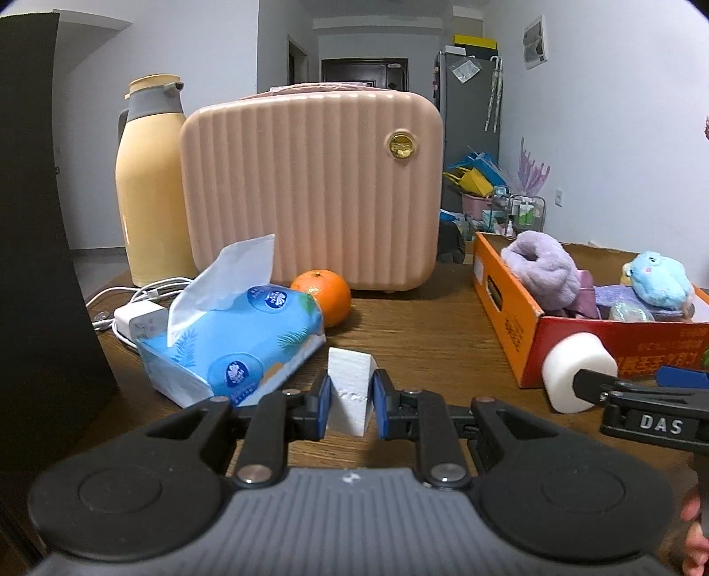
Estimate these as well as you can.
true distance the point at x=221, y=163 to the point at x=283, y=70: 3009 millimeters
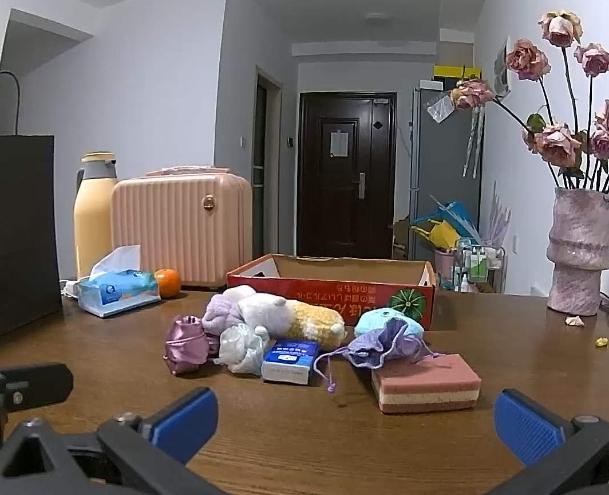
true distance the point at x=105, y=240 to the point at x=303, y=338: 644 millimeters
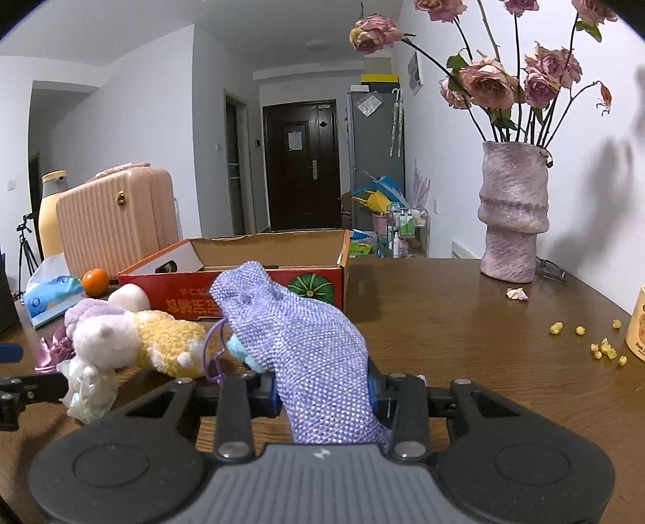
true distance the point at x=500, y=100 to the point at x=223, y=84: 3615 millimeters
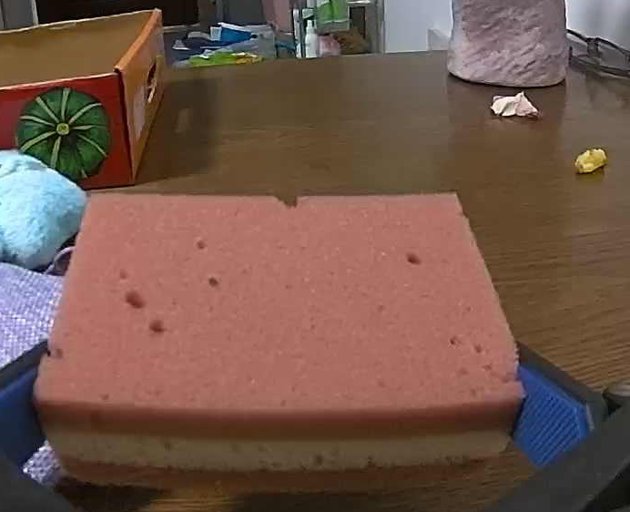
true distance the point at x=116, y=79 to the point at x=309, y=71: 273 millimeters
